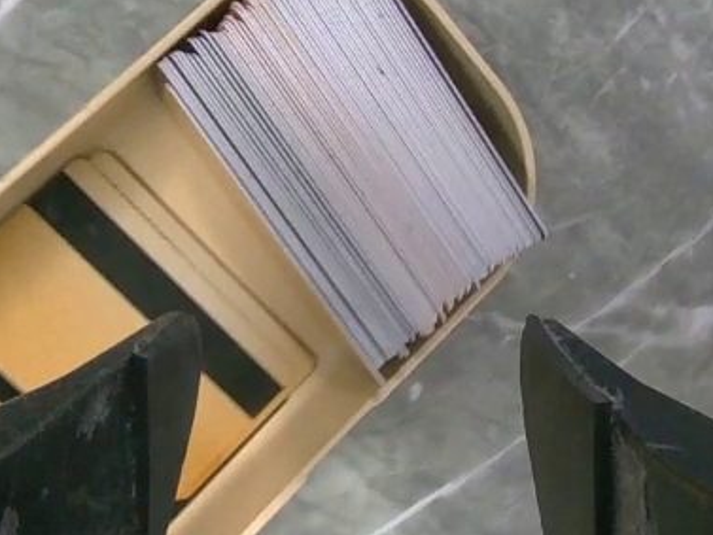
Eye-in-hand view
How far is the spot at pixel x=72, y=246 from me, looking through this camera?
Roughly 22.3 centimetres.
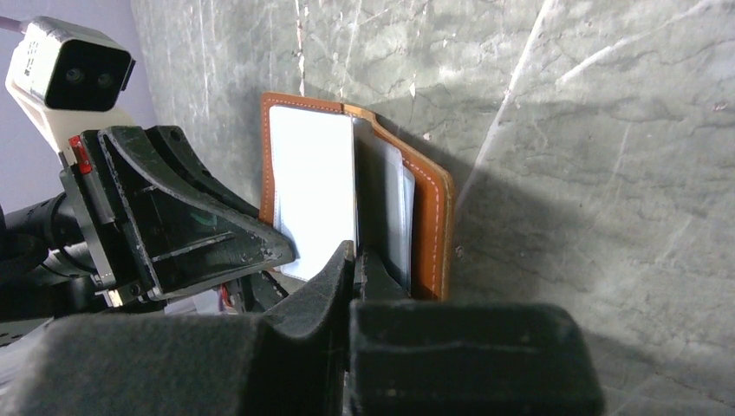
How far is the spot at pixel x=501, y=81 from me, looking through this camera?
Roughly 10.8 centimetres.
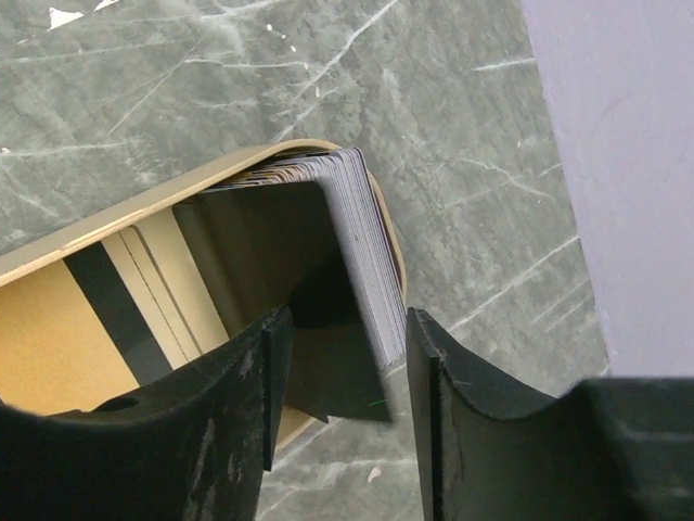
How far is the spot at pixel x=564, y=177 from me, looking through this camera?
Roughly 35.6 centimetres.
